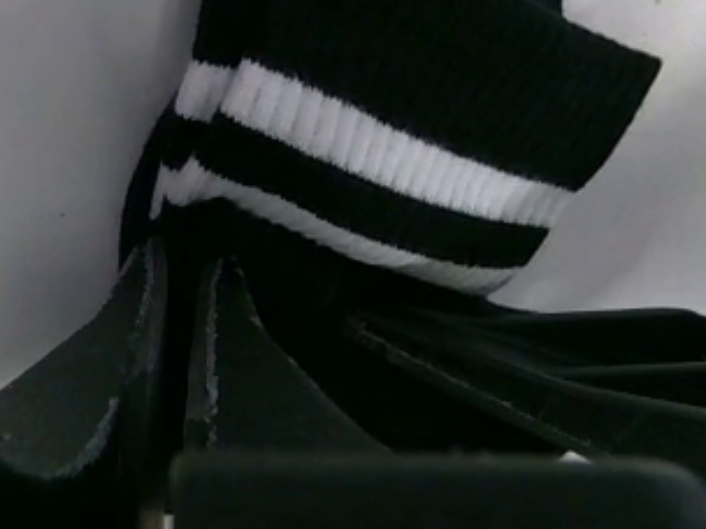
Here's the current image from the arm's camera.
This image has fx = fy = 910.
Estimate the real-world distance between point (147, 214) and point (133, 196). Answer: That's roughly 0.4 cm.
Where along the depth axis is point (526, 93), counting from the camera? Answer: The depth is 15.2 cm.
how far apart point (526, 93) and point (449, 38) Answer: approx 1.7 cm
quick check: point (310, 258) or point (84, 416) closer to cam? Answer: Point (84, 416), by the look of it.
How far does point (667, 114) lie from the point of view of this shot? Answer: Looks like 22.3 cm.
